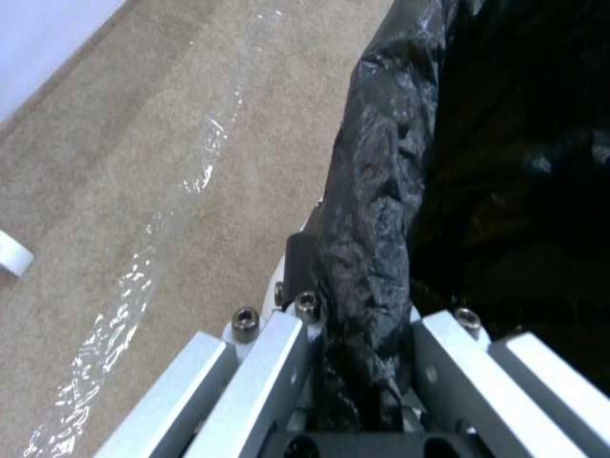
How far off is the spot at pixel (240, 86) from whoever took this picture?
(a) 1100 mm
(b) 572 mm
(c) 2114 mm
b
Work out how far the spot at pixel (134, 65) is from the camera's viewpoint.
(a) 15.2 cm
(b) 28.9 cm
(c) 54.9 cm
c
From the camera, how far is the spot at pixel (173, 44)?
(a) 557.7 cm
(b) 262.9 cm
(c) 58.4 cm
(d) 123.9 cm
c
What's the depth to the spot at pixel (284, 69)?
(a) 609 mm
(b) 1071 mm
a
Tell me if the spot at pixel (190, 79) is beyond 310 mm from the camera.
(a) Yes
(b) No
a
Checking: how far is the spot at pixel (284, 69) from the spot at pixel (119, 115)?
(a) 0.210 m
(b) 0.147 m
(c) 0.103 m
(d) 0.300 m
d
